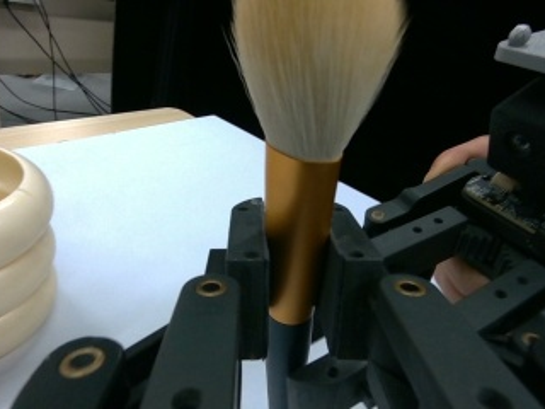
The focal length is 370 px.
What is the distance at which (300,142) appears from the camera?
7.5cm

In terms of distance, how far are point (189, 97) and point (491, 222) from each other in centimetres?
137.0

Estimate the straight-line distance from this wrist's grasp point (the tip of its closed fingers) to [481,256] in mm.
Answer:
87

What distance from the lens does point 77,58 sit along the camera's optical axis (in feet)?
5.042

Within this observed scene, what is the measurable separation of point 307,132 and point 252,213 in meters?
0.033

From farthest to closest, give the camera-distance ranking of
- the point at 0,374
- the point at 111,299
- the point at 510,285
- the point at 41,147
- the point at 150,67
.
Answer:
the point at 150,67
the point at 41,147
the point at 111,299
the point at 0,374
the point at 510,285

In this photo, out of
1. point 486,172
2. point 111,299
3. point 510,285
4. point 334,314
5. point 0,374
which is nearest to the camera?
point 334,314

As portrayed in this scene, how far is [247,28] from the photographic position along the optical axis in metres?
0.067

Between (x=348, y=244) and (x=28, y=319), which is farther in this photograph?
(x=28, y=319)

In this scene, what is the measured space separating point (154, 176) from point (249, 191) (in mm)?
113

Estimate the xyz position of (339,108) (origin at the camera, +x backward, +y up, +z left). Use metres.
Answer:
(-0.071, 0.018, -0.013)

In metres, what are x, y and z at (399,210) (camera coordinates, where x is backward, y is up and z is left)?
(-0.152, -0.002, -0.051)

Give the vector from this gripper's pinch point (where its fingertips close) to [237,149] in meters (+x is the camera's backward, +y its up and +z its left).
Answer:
(-0.425, 0.088, 0.056)

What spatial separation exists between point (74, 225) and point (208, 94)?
1104 millimetres

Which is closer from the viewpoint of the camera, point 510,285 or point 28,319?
point 510,285

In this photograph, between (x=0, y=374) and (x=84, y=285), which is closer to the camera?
(x=0, y=374)

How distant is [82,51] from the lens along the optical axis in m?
1.540

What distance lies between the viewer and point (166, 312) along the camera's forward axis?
0.265 meters

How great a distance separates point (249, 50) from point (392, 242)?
9.8 cm

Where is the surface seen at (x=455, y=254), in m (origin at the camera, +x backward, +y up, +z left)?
(-0.157, -0.021, -0.076)

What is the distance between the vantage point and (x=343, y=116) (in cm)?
7.2

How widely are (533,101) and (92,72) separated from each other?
1833 millimetres

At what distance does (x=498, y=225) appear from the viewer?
0.471 ft

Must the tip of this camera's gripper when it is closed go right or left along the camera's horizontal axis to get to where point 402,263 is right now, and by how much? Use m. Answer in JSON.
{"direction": "right", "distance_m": 0.045}

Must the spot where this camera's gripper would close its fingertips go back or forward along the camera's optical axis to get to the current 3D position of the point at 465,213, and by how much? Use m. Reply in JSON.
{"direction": "forward", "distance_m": 0.041}

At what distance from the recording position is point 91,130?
0.511 m

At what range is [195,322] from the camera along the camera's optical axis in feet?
0.197
